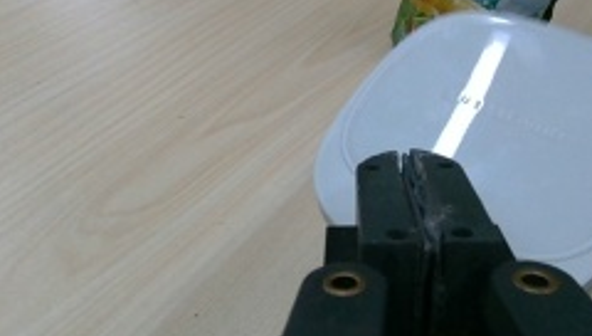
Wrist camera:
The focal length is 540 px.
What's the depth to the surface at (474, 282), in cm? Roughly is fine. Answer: 8
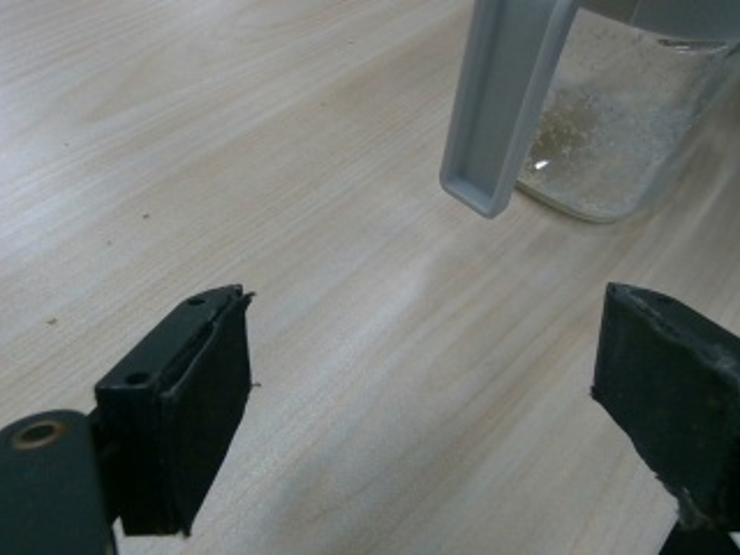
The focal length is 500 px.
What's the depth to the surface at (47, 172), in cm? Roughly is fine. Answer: 19
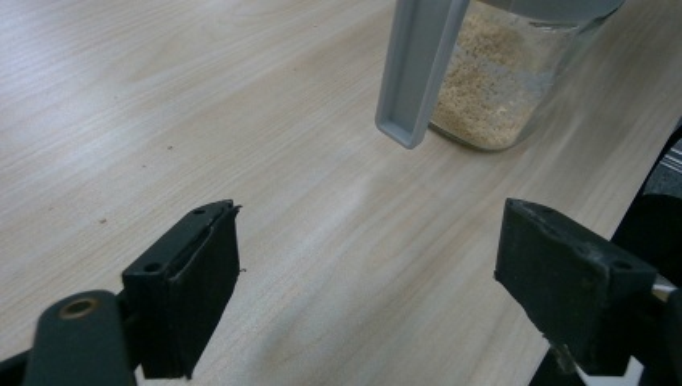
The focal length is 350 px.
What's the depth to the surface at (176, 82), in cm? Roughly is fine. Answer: 21
